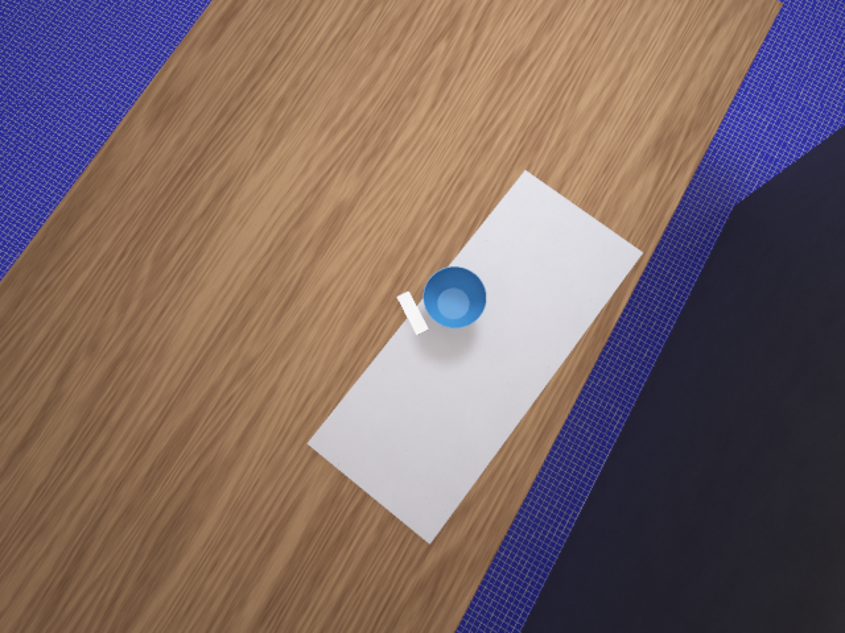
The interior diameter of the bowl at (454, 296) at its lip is 0.095 metres.
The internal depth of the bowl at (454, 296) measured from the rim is 0.045 metres.
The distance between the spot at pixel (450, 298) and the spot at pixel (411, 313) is 0.068 metres.
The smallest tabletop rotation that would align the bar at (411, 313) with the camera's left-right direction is 63°.
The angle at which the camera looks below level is 78°.
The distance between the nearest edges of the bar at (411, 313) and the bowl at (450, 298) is 0.023 metres.
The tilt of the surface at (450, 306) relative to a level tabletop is 0°.
